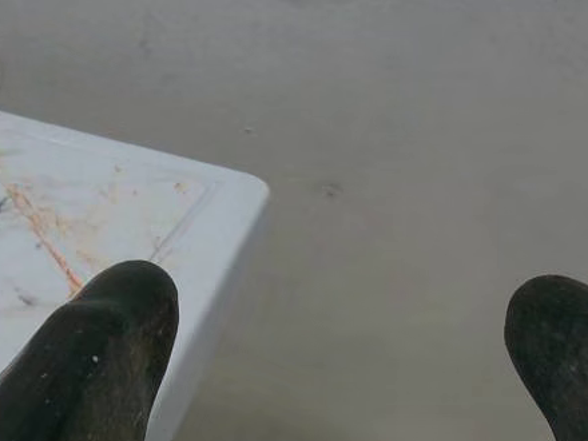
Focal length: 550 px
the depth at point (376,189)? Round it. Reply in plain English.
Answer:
In this image, the depth of point (376,189) is roughly 0.48 meters.
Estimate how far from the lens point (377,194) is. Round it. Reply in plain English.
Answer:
The range from the camera to point (377,194) is 0.48 meters.
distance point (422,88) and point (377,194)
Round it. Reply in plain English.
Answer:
The vector from point (422,88) to point (377,194) has a length of 0.10 meters.
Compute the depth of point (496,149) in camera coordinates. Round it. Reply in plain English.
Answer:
Point (496,149) sits 0.45 meters from the camera.
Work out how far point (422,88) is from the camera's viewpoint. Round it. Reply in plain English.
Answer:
In camera coordinates, point (422,88) has a depth of 0.44 meters.
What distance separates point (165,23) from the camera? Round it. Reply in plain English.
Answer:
From where the picture was taken, point (165,23) is about 0.45 meters away.
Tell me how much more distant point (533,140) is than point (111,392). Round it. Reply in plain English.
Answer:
Along the viewing axis, point (533,140) lies beyond point (111,392) by 0.37 meters.
